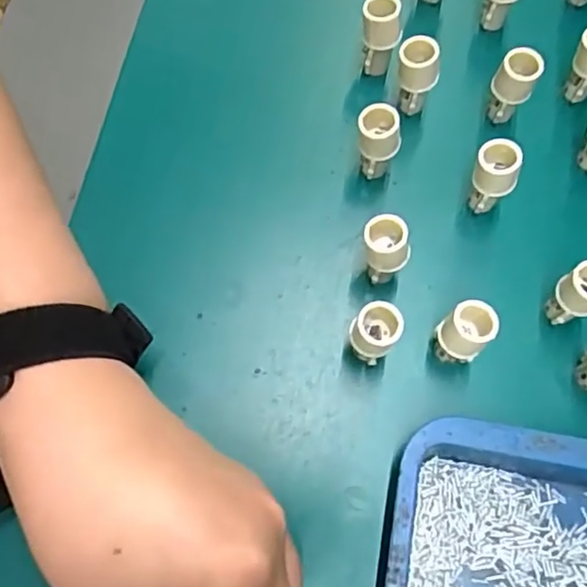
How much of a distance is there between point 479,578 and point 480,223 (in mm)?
165

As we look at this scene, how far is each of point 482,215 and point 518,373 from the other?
0.081 m

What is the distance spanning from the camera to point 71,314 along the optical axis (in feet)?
0.730

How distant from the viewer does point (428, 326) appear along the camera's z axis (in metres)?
0.294

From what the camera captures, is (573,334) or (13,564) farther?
(573,334)

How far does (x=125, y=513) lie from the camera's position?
0.624 ft

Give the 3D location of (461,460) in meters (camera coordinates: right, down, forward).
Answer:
(0.073, 0.072, 0.263)

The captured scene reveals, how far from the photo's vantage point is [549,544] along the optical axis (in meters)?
0.255

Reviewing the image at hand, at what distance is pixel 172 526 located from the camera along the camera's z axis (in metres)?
0.190

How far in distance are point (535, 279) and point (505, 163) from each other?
0.061 m

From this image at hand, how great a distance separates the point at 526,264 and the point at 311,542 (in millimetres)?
167

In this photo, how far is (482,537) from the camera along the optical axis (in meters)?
0.255

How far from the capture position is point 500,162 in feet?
0.905

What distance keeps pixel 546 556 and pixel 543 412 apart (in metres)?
0.063

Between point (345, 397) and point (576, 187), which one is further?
point (576, 187)

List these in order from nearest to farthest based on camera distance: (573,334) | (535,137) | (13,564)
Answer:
1. (13,564)
2. (573,334)
3. (535,137)

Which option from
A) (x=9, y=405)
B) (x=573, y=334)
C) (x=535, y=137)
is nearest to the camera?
(x=9, y=405)

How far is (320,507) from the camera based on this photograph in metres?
0.264

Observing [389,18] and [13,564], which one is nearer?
[13,564]

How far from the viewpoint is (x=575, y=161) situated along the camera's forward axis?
0.317 metres

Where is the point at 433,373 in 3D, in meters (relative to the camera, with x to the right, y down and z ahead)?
(0.067, 0.038, 0.289)

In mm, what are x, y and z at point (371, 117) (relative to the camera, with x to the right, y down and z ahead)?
(37, -82, 285)

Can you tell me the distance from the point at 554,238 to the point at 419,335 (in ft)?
0.280
